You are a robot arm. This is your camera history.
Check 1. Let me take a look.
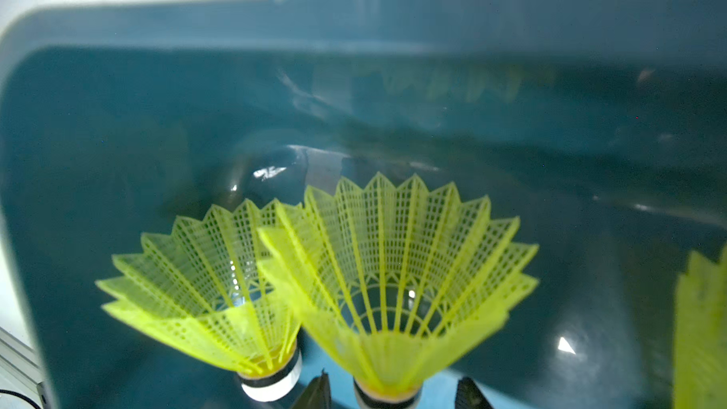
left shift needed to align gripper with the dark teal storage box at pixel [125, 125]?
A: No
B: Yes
B

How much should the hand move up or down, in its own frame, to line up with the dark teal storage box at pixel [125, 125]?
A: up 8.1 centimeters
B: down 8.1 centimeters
A

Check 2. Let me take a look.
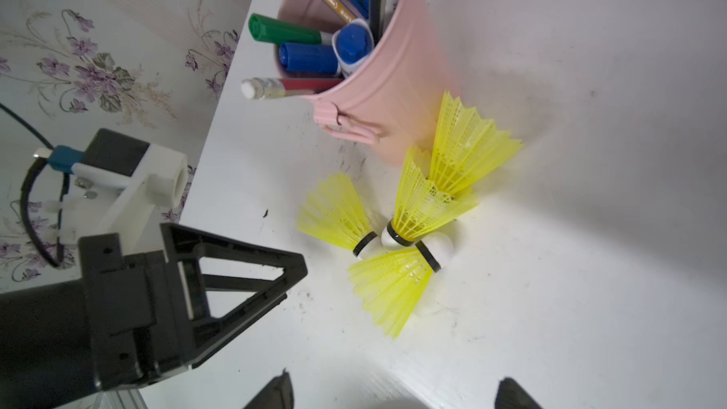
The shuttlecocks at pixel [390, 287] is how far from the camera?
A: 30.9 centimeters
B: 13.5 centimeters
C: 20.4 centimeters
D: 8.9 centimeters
C

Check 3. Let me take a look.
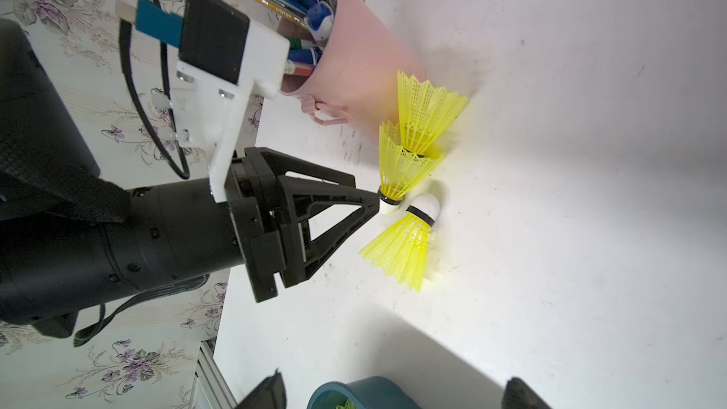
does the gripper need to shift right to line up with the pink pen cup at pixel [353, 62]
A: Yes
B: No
B

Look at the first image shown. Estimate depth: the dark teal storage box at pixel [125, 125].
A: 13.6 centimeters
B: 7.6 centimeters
B

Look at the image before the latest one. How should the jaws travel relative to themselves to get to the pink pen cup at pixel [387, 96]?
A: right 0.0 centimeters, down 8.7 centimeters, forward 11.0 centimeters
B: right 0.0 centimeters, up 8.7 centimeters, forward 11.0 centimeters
B

